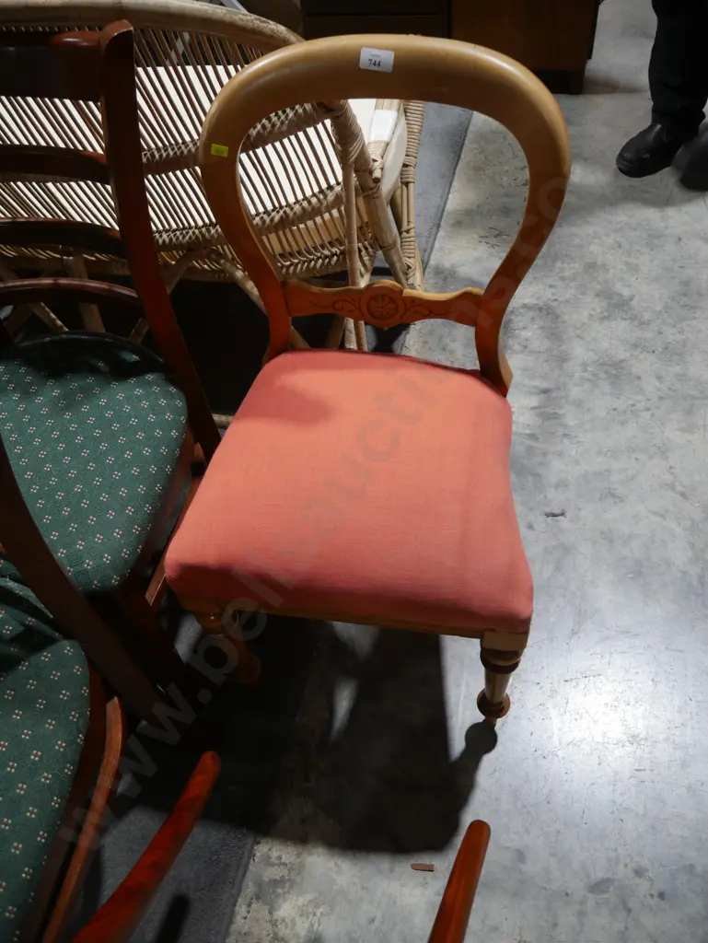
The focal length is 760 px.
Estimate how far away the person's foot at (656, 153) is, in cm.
239.0
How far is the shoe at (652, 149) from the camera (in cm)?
239.0
